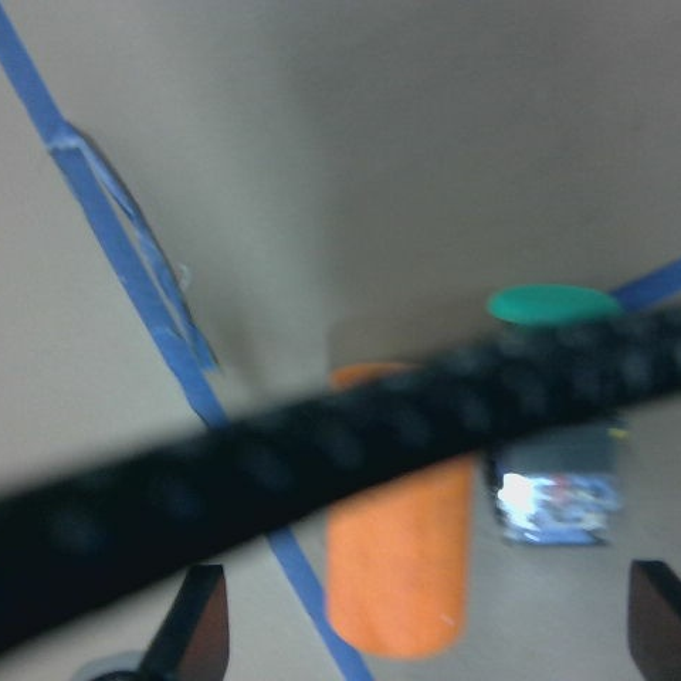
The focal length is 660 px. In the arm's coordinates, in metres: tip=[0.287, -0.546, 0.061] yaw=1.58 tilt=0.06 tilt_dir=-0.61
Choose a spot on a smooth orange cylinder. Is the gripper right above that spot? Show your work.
Smooth orange cylinder: pixel (400, 535)
Spot straight below the gripper: (417, 514)
Error right in the image ≈ -0.005 m
Error up in the image ≈ -0.006 m
Image right, in the arm's axes = (cos(yaw), sin(yaw)) = (cos(1.58), sin(1.58)) = (-0.009, 1.000)
Image up, in the arm's axes = (-sin(yaw), cos(yaw)) = (-1.000, -0.009)
Move = error right * image right + error up * image up = -0.005 * (-0.009, 1.000) + (-0.006) * (-1.000, -0.009) = (0.006, -0.005) m
Goal = tip + move = (0.287, -0.546) + (0.006, -0.005) = (0.293, -0.551) m
Length of the move = sqrt(0.006^2 + (-0.005)^2) = 0.008 m
Lined up (within 0.02 m)? 0.008 < 0.02, so yes
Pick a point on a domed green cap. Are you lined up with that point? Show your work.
Domed green cap: pixel (542, 304)
Spot straight below the gripper: (417, 514)
Error right in the image ≈ 0.040 m
Error up in the image ≈ 0.062 m
Image right, in the arm's axes = (cos(yaw), sin(yaw)) = (cos(1.58), sin(1.58)) = (-0.009, 1.000)
Image up, in the arm's axes = (-sin(yaw), cos(yaw)) = (-1.000, -0.009)
Move = error right * image right + error up * image up = 0.040 * (-0.009, 1.000) + 0.062 * (-1.000, -0.009) = (-0.062, 0.039) m
Goal = tip + move = (0.287, -0.546) + (-0.062, 0.039) = (0.225, -0.507) m
Length of the move = sqrt((-0.062)^2 + 0.039^2) = 0.073 m
Lined up (within 0.02 m)? 0.073 >= 0.02, so no
